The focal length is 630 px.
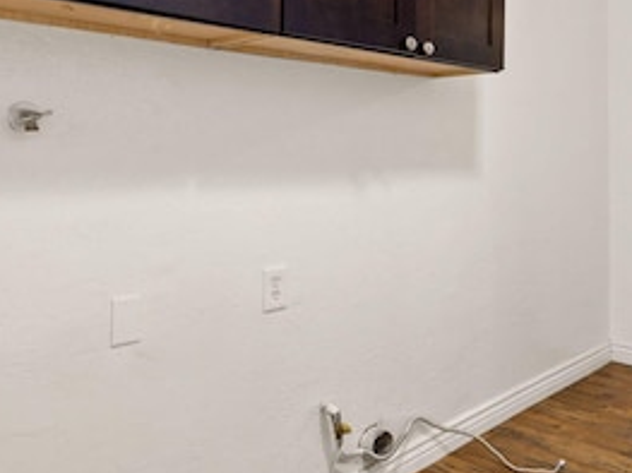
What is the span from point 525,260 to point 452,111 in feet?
2.76

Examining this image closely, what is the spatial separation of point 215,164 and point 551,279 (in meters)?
1.89

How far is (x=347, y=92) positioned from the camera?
2112 millimetres

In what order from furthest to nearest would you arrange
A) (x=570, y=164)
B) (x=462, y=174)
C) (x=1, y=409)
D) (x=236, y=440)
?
(x=570, y=164) → (x=462, y=174) → (x=236, y=440) → (x=1, y=409)

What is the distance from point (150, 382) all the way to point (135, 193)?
492 millimetres

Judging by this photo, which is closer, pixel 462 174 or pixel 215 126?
pixel 215 126

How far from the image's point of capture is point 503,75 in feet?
8.74

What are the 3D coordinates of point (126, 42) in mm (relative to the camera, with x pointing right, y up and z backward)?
(-459, 498, -1664)

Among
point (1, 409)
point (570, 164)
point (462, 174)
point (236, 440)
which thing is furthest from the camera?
point (570, 164)

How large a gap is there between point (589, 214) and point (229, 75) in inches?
87.4

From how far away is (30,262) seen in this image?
1.60 metres

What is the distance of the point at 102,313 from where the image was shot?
1705 millimetres

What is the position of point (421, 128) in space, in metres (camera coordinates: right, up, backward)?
(0.41, 0.42, -2.35)

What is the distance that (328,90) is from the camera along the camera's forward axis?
2.06m

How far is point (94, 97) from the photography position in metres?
1.63

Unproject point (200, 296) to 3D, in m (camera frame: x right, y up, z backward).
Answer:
(-0.30, -0.15, -1.87)

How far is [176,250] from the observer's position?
5.94 ft

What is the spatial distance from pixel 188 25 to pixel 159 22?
6cm

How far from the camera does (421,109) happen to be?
2.35 metres

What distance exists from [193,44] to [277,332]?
2.90 ft

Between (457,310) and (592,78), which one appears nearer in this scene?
(457,310)

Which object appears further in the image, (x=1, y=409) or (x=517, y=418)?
(x=517, y=418)

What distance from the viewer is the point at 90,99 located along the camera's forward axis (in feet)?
5.35
